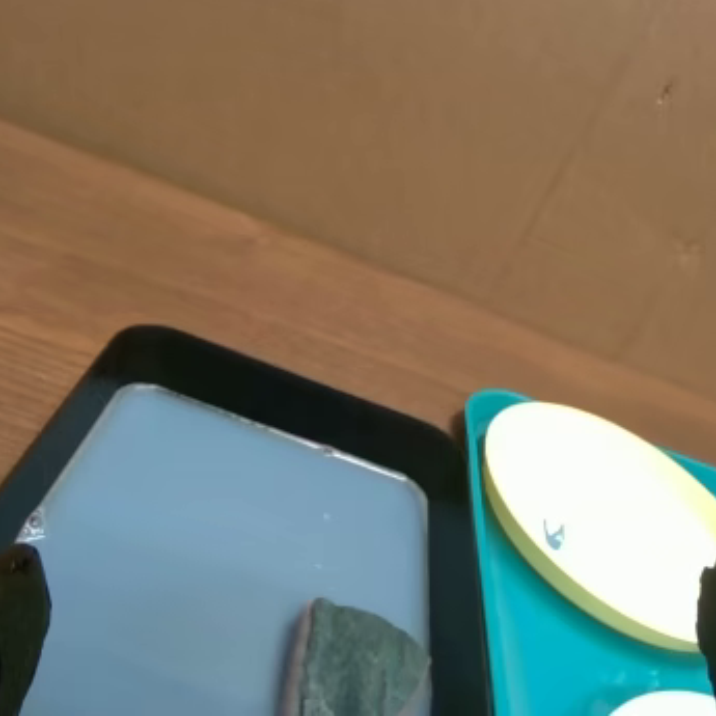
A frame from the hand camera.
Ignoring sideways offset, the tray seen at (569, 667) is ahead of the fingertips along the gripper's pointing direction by 14.7 centimeters.
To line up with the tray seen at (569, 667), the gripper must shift right.
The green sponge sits 17.4 centimeters from the gripper's fingertips.
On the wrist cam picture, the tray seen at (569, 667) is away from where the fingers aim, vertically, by 20.4 centimeters down.
